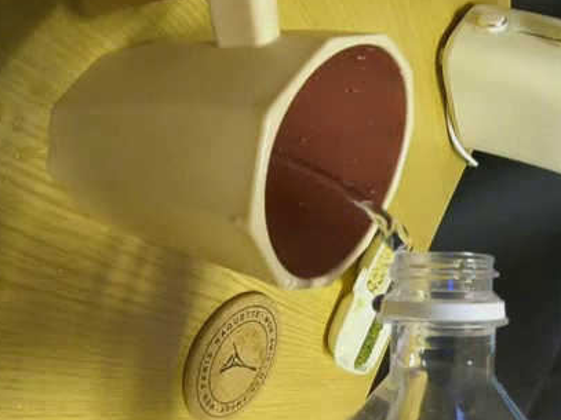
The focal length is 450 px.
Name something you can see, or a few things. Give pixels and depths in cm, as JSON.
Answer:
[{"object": "cream cup", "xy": [185, 152], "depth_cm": 8.6}, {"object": "cream box", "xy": [524, 86], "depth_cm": 36.7}, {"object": "round coaster", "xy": [230, 358], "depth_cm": 22.9}]

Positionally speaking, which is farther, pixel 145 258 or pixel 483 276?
pixel 145 258

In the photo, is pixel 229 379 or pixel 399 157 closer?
pixel 399 157

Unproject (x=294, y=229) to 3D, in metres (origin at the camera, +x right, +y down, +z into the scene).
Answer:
(0.004, 0.006, 0.125)

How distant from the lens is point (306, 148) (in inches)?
5.70

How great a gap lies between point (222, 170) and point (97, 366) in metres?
0.130

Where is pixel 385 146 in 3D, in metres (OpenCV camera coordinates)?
(0.030, -0.022, 0.134)

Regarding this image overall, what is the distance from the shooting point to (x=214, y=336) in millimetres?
216

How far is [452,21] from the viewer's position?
41.1cm

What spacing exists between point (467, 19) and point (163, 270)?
0.391m

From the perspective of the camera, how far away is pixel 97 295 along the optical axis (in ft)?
0.540

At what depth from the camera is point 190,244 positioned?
0.334 ft

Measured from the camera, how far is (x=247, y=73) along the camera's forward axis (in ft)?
0.273

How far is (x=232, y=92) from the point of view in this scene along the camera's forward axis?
82 millimetres

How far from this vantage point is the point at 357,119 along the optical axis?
13.4 cm

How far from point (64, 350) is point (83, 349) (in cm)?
1.0

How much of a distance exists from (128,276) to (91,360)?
40mm

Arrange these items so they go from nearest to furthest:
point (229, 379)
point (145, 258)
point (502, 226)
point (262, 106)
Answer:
point (262, 106), point (145, 258), point (229, 379), point (502, 226)
